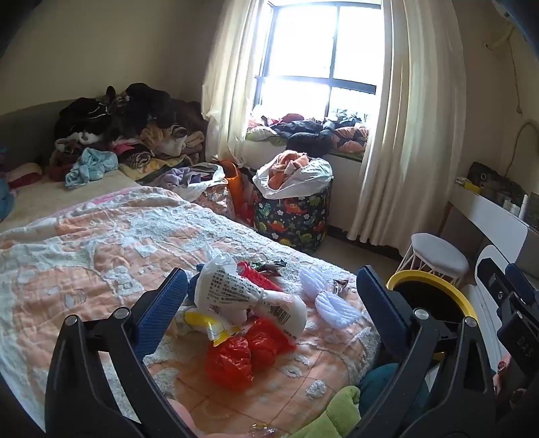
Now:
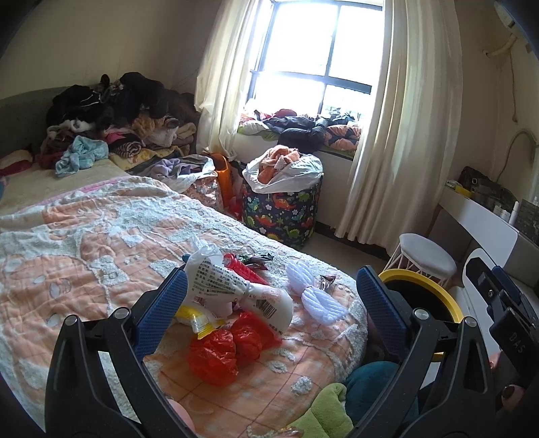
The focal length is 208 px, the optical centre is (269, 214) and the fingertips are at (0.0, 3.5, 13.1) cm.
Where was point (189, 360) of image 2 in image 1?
[205, 366]
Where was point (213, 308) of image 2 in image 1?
[228, 316]
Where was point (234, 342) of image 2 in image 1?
[250, 349]
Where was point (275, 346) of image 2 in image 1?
[289, 351]
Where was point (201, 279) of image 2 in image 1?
[216, 288]
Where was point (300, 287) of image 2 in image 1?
[313, 292]
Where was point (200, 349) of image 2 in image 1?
[216, 356]
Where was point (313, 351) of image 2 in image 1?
[327, 355]
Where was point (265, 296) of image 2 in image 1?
[279, 303]
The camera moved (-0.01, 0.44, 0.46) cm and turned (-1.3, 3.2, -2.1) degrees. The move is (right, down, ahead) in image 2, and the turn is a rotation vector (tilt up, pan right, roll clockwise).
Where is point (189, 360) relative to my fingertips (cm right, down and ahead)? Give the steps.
Same point in image 1: (205, 366)
Lens distortion: too large to triangulate
Depth by eye ≈ 17.1 cm
Right of the camera ≈ -8.6 cm
Down from the camera ≈ 15.7 cm
From the fingertips = (right, down, depth) - fingertips = (-8.6, 15.7, 17.1) - (0.0, 3.5, 13.1) = (-8.6, 12.2, 4.0) cm
Would closing now pinch that exact spot? no
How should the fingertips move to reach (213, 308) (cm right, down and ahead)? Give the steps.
Same point in image 1: (228, 316)
Lens distortion: too large to triangulate
Depth by eye ≈ 23.9 cm
Right of the camera ≈ -7.2 cm
Down from the camera ≈ 12.0 cm
From the fingertips = (right, down, depth) - fingertips = (-7.2, 12.0, 23.9) - (0.0, 3.5, 13.1) = (-7.2, 8.5, 10.8) cm
Would closing now pinch that exact spot? no
